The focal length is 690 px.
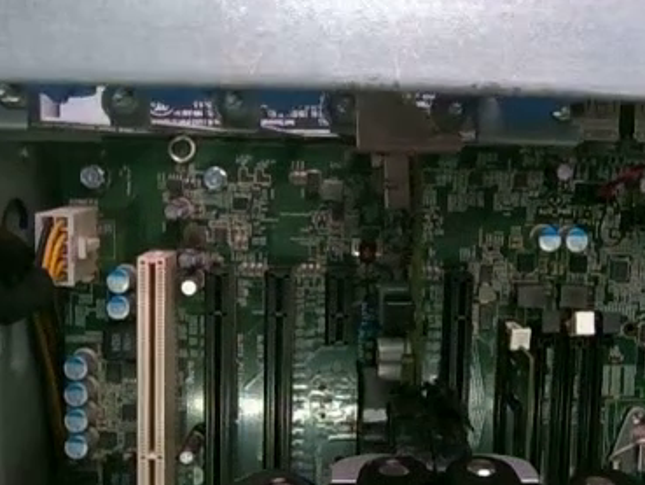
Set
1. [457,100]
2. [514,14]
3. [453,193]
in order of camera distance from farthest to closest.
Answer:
[453,193]
[457,100]
[514,14]

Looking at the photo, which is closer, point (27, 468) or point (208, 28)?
point (208, 28)

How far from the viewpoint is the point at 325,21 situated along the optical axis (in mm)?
84

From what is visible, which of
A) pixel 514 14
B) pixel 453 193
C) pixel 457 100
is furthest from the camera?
pixel 453 193

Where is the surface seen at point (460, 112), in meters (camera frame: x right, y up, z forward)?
(0.026, 0.024, 0.124)

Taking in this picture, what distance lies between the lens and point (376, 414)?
24.3cm

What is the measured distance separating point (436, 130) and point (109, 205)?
14.7 cm

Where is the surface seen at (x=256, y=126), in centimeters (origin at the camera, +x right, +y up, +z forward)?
(-1.2, 2.2, 12.9)

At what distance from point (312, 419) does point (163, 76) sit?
181 mm

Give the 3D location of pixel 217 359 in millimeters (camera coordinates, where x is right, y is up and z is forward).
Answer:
(-36, -40, 244)

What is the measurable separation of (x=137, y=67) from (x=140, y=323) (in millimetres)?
159

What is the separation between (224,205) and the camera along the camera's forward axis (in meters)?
0.24

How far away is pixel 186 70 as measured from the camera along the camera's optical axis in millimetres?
86

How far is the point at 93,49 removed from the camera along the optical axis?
8.6 centimetres

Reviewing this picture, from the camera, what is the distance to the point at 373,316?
24.1 cm

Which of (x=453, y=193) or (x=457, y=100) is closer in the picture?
(x=457, y=100)

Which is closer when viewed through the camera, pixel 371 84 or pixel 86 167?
pixel 371 84

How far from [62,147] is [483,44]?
188 mm

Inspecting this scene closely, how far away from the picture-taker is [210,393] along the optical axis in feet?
0.80

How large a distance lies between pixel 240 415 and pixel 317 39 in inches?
7.29

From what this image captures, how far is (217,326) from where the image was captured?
24.0 cm

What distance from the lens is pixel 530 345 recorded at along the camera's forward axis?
22.8cm
